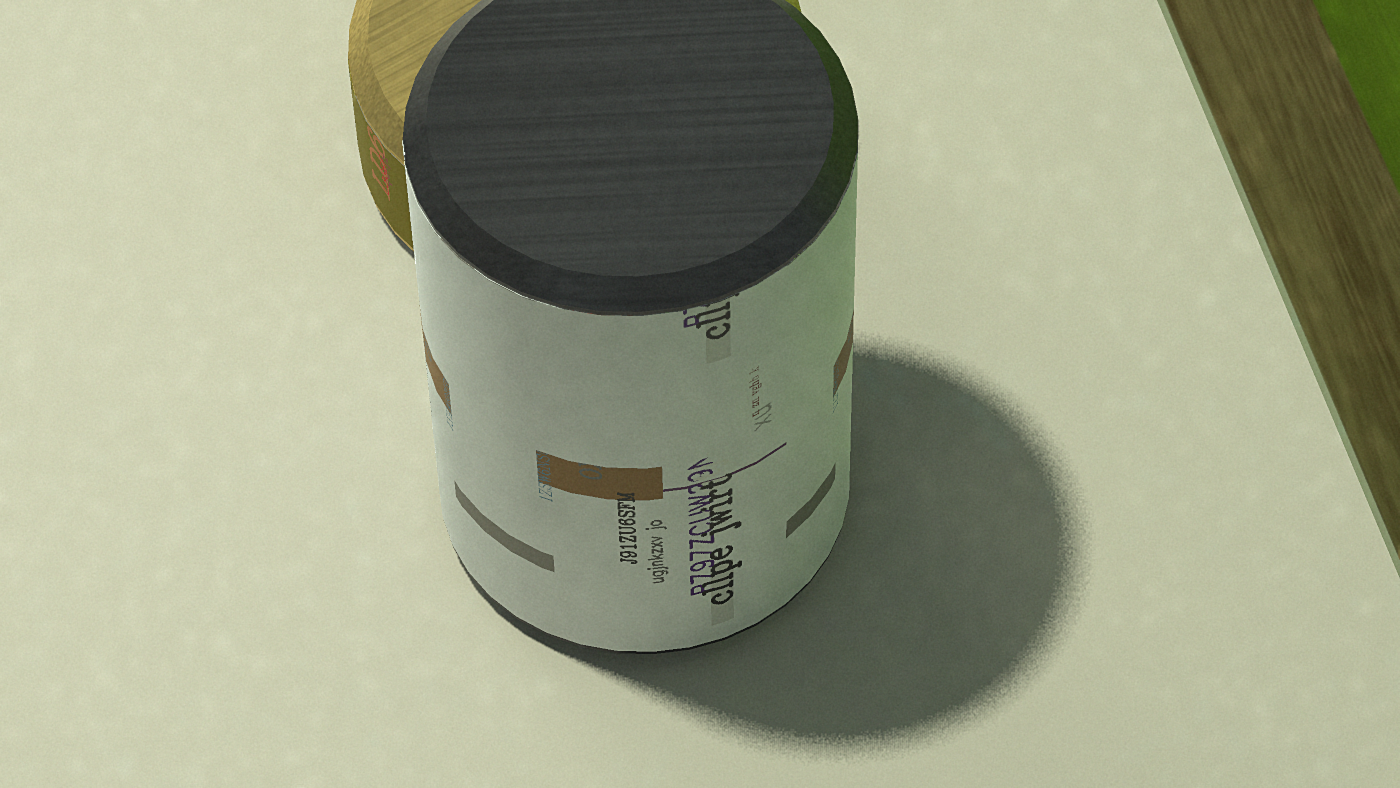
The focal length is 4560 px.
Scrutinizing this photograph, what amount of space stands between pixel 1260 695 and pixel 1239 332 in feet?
0.258

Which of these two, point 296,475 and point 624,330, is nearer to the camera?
point 624,330

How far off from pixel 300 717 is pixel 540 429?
0.273 ft

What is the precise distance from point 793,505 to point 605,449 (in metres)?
0.047

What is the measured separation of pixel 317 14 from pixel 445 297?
165 mm

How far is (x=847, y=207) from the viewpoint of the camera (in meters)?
0.738

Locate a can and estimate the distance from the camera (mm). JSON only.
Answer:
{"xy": [637, 309], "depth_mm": 719}

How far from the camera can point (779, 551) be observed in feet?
2.597

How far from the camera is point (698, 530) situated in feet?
2.536

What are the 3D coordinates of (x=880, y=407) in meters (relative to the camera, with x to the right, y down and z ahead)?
(0.033, 0.002, 0.837)

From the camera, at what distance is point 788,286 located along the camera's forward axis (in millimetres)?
730

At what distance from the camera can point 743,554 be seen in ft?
2.574

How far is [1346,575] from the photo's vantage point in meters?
0.815

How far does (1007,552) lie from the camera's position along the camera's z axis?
2.686ft

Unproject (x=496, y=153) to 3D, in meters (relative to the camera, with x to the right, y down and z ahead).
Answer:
(-0.033, -0.039, 0.733)

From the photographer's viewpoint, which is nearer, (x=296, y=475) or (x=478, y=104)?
(x=478, y=104)

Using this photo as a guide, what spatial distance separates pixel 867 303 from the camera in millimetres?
851
